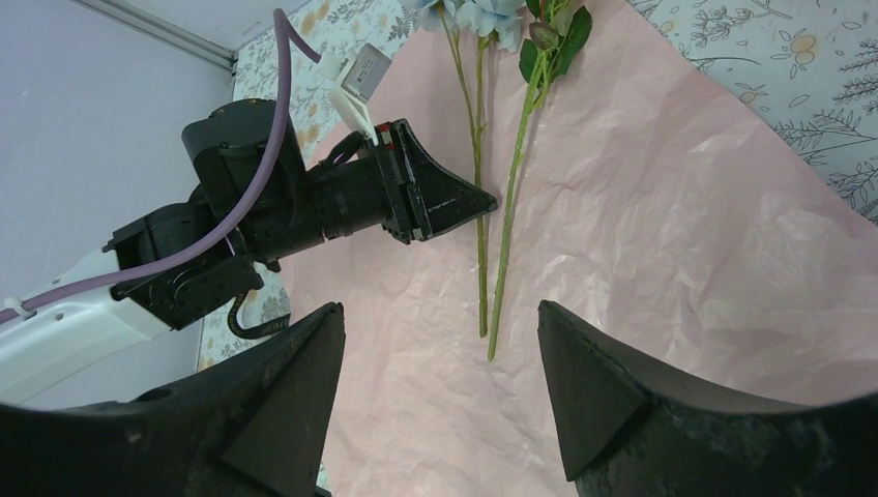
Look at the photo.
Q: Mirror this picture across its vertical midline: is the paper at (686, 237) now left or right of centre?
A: left
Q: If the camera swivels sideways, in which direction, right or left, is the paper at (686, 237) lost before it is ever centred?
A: left
